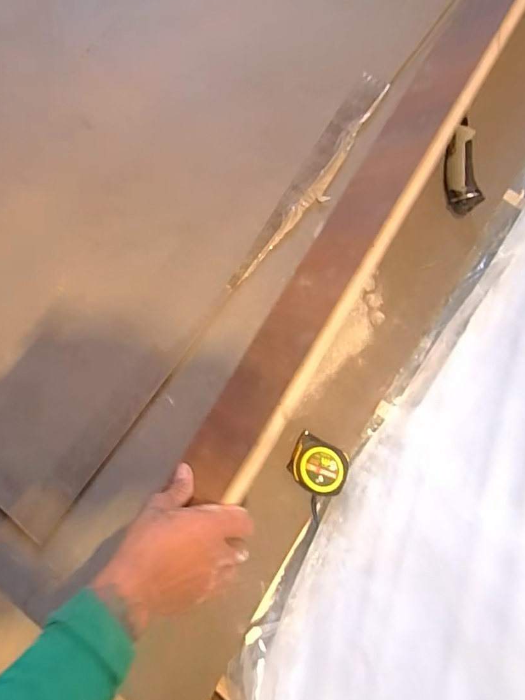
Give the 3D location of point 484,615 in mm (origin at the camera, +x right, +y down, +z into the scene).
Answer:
(159, 194, 396)

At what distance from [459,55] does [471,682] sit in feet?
2.213

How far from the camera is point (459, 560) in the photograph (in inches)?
17.26

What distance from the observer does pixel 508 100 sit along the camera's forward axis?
0.655 meters

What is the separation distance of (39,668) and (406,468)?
39.6 centimetres

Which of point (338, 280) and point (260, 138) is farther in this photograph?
point (260, 138)

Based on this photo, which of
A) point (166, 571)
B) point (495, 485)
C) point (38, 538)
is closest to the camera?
point (166, 571)

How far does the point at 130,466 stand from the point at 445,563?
35.1cm

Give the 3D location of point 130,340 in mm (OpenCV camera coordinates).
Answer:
(-184, -18, 558)

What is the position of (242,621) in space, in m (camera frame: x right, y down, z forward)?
(-0.035, 0.313, 0.563)

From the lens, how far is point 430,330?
62.9cm

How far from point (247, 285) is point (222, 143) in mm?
226

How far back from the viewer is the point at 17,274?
1.743ft

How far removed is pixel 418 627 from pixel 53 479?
1.329 ft

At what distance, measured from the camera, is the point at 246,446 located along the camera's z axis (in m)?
0.484

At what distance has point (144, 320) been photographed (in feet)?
1.854

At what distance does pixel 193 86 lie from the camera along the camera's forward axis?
23.94 inches

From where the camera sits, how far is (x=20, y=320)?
52.7cm

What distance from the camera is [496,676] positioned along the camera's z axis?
1.203ft

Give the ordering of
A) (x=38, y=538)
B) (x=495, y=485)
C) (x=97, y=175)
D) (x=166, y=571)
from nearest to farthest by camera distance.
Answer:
1. (x=166, y=571)
2. (x=495, y=485)
3. (x=38, y=538)
4. (x=97, y=175)

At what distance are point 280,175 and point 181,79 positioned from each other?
22.6 centimetres

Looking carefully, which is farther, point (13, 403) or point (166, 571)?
point (13, 403)

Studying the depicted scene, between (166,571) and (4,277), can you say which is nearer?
(166,571)
